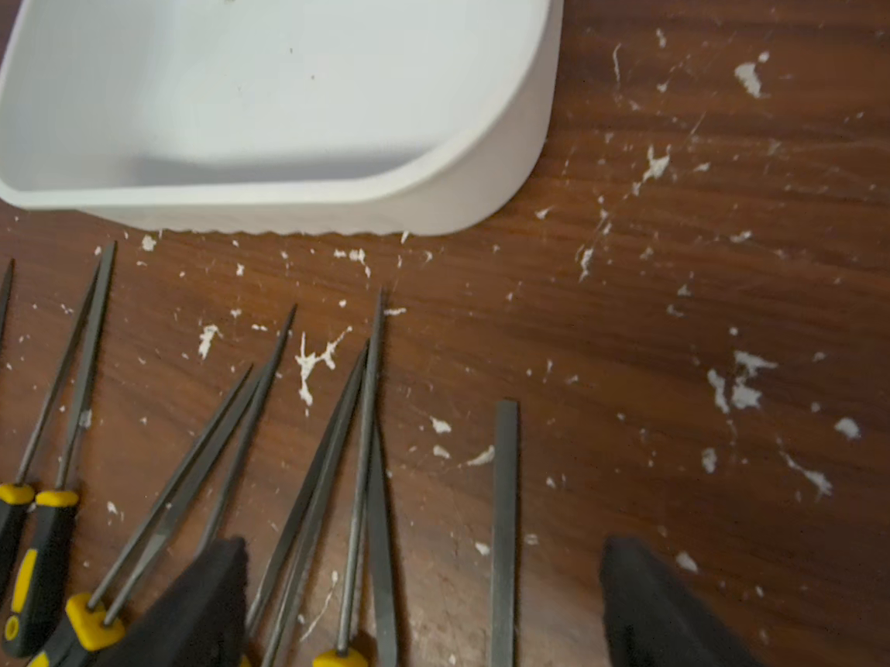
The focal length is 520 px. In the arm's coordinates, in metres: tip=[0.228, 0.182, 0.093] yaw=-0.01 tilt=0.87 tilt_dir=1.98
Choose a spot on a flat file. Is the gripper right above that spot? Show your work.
Flat file: pixel (506, 532)
Going straight down, the gripper lands at: (512, 523)
Gap right in the image ≈ -0.002 m
Gap up in the image ≈ -0.003 m
Image right, in the arm's axes = (cos(yaw), sin(yaw)) = (cos(-0.01), sin(-0.01)) = (1.000, -0.010)
Image up, in the arm's axes = (-sin(yaw), cos(yaw)) = (0.010, 1.000)
Move = gap right × image right + gap up × image up = -0.002 × (1.000, -0.010) + (-0.003) × (0.010, 1.000) = (-0.002, -0.003) m
New position = tip + move = (0.228, 0.182) + (-0.002, -0.003) = (0.226, 0.179) m
Length of the move = √((-0.002)² + (-0.003)²) = 0.004 m
Lined up (within 0.02 m)? 0.004 < 0.02, so yes
